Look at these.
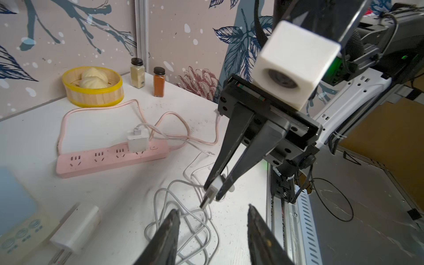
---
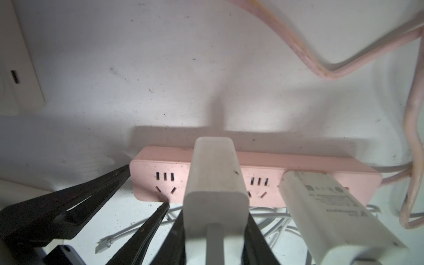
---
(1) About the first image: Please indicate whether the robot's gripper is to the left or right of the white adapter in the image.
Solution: right
